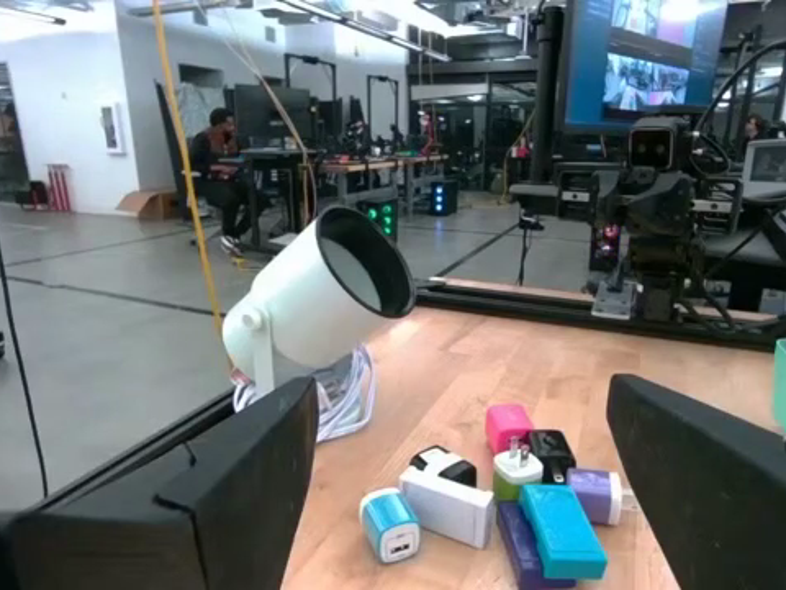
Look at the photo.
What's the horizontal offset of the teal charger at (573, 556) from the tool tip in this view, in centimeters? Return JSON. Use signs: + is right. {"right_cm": 8.1}
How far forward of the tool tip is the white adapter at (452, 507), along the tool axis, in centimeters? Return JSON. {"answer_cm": 18.1}
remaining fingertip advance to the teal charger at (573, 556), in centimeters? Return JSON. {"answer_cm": 13.5}
